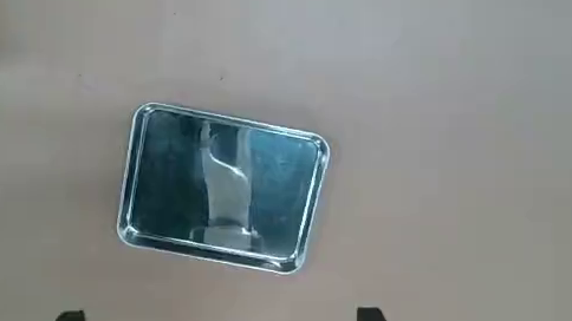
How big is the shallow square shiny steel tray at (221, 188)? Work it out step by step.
Actual size ≈ 26.6 cm
Edge pixels: (125, 170), (314, 206)
Size in pixels = √((314 − 125)² + (206 − 170)²) = 192 px
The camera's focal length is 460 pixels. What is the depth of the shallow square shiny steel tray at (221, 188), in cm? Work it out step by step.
Depth = focal length × actual size ÷ size in pixels = 460 × 26.6 ÷ 192 = 63.7 cm
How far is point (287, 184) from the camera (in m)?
0.634
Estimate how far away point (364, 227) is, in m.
0.649
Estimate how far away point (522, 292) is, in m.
0.668
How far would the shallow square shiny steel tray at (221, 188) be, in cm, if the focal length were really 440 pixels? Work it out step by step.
Depth = focal length × actual size ÷ size in pixels = 440 × 26.6 ÷ 192 = 61.0 cm
